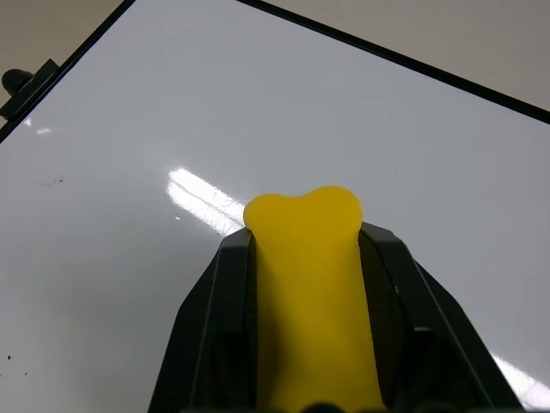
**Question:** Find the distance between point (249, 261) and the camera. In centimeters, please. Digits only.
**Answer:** 7.9

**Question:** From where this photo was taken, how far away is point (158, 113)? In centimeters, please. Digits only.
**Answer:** 13.4

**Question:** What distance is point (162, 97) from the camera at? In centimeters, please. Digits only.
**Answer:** 13.6

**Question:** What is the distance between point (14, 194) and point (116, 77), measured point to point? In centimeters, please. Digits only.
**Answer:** 6.1

